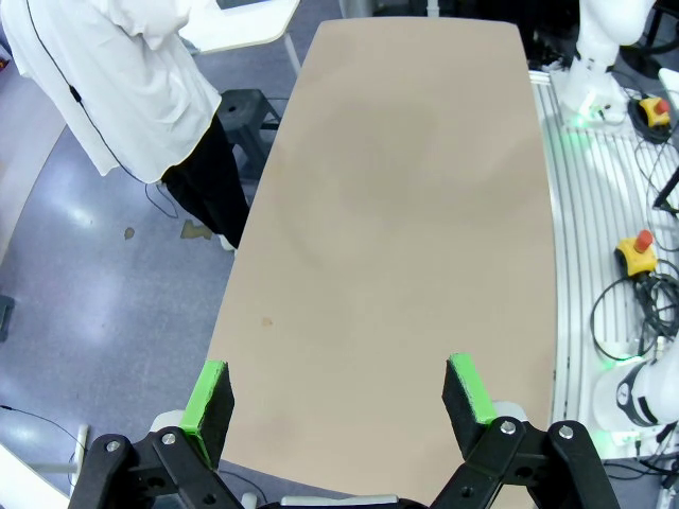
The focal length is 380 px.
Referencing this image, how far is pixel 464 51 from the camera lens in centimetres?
87.0

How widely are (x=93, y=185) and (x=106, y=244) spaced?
0.597 m

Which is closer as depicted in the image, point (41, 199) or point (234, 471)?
point (234, 471)

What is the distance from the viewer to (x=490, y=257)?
0.642 metres

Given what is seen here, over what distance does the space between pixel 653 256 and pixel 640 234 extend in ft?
0.207

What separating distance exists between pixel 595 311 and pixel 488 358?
1.077 ft

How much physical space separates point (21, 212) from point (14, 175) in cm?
32.9

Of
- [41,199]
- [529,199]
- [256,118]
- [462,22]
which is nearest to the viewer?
[529,199]

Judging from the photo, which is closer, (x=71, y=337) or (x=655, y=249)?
(x=655, y=249)

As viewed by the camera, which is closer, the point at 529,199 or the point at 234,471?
the point at 529,199

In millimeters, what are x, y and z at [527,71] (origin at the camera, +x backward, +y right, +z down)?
(-806, 477, -477)

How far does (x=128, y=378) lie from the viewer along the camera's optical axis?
1663 mm

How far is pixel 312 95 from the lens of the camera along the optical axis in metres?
0.896

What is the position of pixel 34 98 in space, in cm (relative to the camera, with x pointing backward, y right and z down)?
(-236.6, -264.7, -141.7)

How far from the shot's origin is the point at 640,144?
2.677 ft

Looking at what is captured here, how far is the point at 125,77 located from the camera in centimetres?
67.6

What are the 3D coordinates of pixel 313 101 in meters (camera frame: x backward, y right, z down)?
(-0.886, -0.061, -0.390)

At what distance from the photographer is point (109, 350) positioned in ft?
5.732

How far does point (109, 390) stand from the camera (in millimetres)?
1654

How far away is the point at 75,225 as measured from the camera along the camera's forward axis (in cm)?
218.0

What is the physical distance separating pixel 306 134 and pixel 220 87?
1.950 m

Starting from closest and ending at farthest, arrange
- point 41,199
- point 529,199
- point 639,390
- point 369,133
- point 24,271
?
1. point 639,390
2. point 529,199
3. point 369,133
4. point 24,271
5. point 41,199

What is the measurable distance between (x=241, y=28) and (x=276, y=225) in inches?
33.84
